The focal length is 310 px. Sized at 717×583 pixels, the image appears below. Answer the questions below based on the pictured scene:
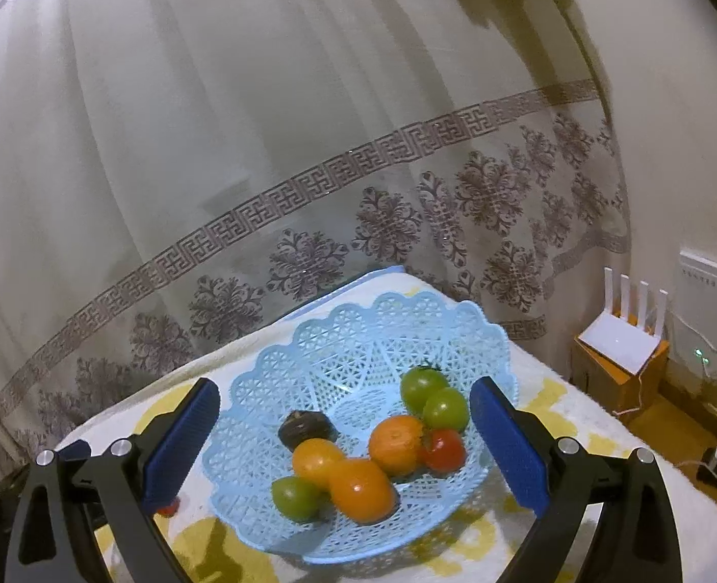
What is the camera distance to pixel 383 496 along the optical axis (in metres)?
0.137

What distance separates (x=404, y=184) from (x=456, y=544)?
1.566 feet

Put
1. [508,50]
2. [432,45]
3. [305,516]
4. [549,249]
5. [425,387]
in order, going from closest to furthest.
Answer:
[305,516] < [425,387] < [432,45] < [508,50] < [549,249]

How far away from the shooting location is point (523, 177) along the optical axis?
1.816 feet

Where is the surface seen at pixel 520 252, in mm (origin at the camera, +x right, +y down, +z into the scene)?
(276, -66, 482)

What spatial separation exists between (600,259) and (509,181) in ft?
1.660

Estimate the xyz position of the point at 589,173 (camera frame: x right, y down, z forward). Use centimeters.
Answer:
(57.3, -28.8, 57.6)

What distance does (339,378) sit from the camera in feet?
0.878

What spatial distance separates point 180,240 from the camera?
42.8 centimetres

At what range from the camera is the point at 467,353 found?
205 mm

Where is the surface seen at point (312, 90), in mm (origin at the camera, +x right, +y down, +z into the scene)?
(-68, -316, 416)

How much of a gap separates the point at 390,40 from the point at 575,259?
659 mm

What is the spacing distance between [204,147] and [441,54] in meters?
0.390

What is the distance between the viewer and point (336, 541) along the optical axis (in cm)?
11.9

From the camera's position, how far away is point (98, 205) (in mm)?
363

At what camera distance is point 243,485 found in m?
0.168

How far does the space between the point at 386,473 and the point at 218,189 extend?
17.34 inches

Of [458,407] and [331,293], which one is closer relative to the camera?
[458,407]

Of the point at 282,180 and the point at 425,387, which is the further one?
the point at 282,180

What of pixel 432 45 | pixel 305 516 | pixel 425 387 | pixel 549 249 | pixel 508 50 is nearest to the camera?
pixel 305 516

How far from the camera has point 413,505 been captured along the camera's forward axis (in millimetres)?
139

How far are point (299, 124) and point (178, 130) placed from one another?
7.56 inches

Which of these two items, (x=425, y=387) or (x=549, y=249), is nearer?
(x=425, y=387)
